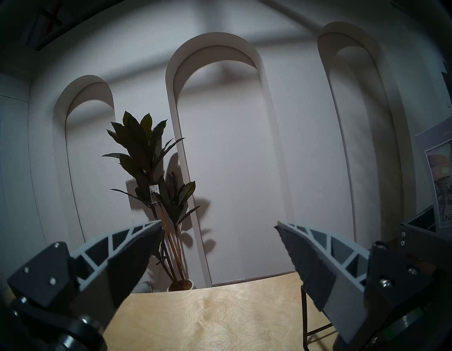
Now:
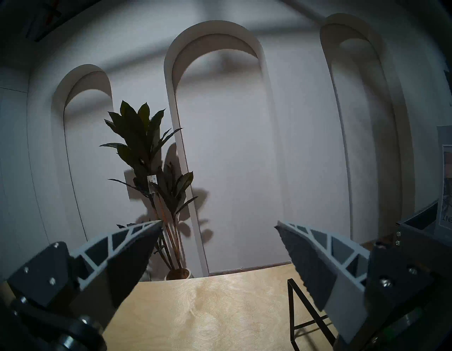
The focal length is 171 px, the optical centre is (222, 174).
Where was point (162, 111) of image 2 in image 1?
[164, 121]
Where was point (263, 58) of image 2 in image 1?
[262, 68]
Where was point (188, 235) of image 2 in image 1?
[190, 245]
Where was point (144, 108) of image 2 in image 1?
[147, 119]
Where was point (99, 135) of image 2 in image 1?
[101, 145]
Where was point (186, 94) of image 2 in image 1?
[187, 105]
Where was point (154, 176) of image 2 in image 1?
[156, 186]
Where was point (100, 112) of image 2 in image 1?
[102, 123]
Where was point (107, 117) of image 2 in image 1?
[110, 127]
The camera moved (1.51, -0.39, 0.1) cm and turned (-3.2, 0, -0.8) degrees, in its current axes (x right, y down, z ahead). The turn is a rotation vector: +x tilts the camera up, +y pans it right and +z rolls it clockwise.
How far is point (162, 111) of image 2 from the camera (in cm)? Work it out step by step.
Match in image 1: (164, 121)
Lens distortion: small
Corrected for the turn = (164, 121) rotated by (3.2, 0, 0.8) degrees = (164, 110)
Disparity in x = 164 - 162 = 2 px, too small to triangulate
Estimated depth: about 108.6 cm
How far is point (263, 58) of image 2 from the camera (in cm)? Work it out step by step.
Match in image 1: (262, 68)
Lens distortion: too large to triangulate
Estimated depth: about 127.7 cm
